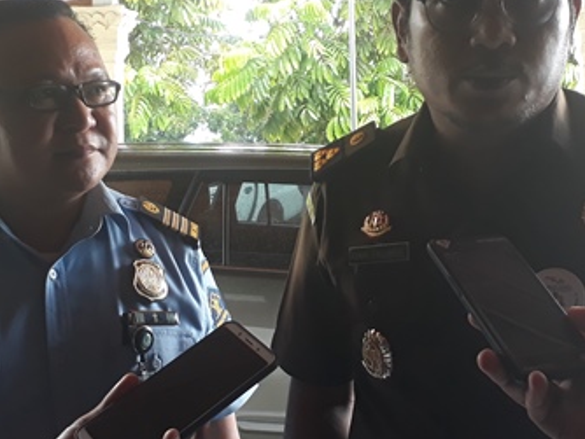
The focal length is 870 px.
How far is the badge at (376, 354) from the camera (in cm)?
84.0
